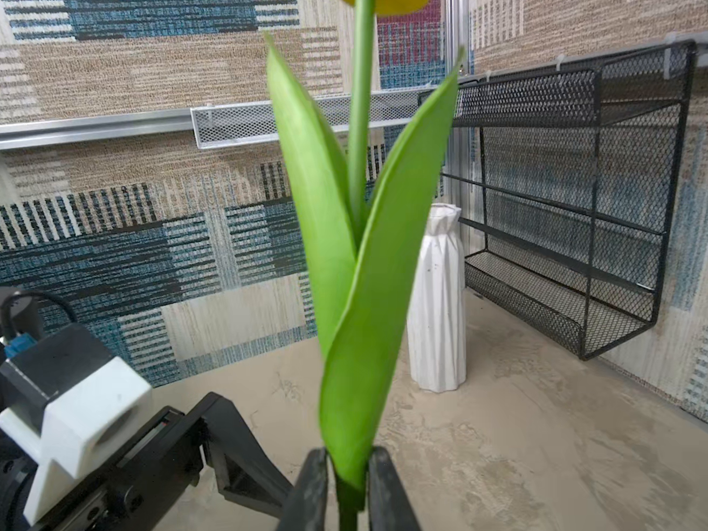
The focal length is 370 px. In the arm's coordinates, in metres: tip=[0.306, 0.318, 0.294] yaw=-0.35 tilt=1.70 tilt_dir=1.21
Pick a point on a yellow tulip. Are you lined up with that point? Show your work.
Yellow tulip: pixel (357, 281)
Going straight down, the gripper lands at: (344, 472)
Offset right in the image ≈ 0.008 m
Offset up in the image ≈ 0.001 m
Image right, in the arm's axes = (cos(yaw), sin(yaw)) = (cos(-0.35), sin(-0.35)) = (0.939, -0.343)
Image up, in the arm's axes = (-sin(yaw), cos(yaw)) = (0.343, 0.939)
Move = offset right × image right + offset up × image up = 0.008 × (0.939, -0.343) + 0.001 × (0.343, 0.939) = (0.008, -0.002) m
New position = tip + move = (0.306, 0.318) + (0.008, -0.002) = (0.314, 0.316) m
Distance to move = √(0.008² + (-0.002)²) = 0.008 m
Lined up (within 0.02 m)? 0.008 < 0.02, so yes
